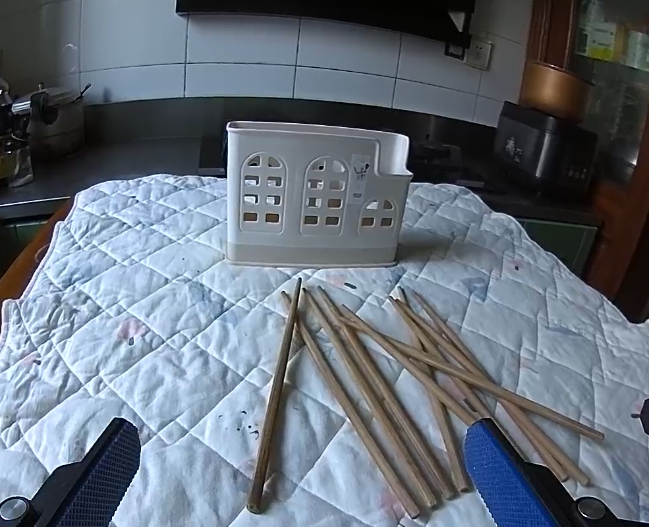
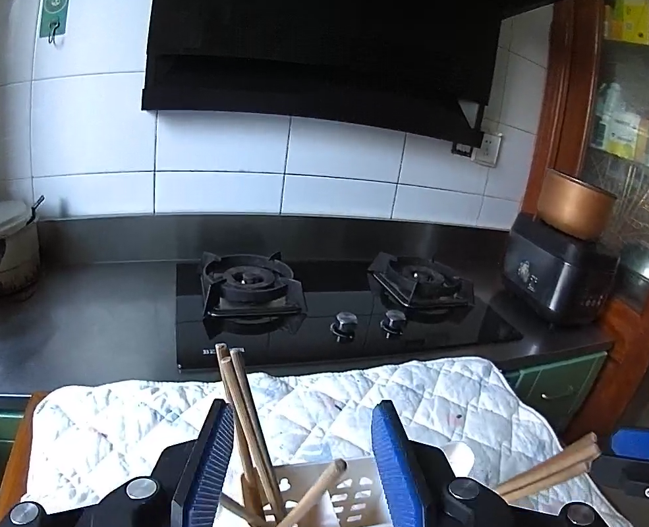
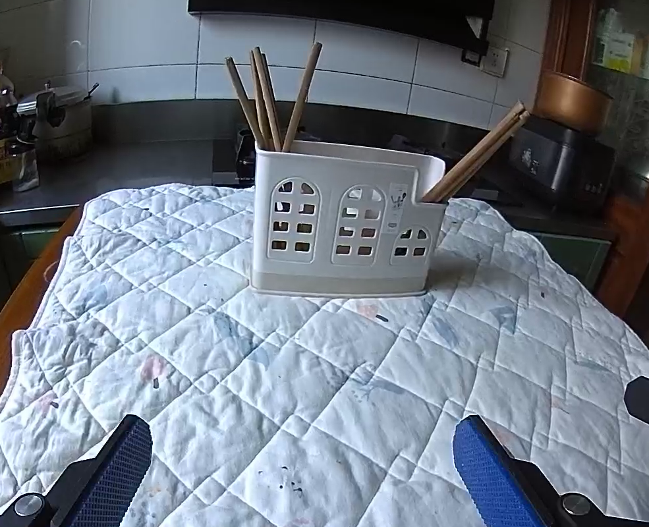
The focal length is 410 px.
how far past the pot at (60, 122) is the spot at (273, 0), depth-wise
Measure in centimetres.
14.7 cm
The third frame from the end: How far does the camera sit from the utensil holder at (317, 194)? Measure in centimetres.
39.7 cm
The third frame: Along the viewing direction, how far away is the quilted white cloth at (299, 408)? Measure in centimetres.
27.4 cm
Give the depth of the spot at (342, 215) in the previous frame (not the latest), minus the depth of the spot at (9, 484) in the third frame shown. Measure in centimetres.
94.2 cm
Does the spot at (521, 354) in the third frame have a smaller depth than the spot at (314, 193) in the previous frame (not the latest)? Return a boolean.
true
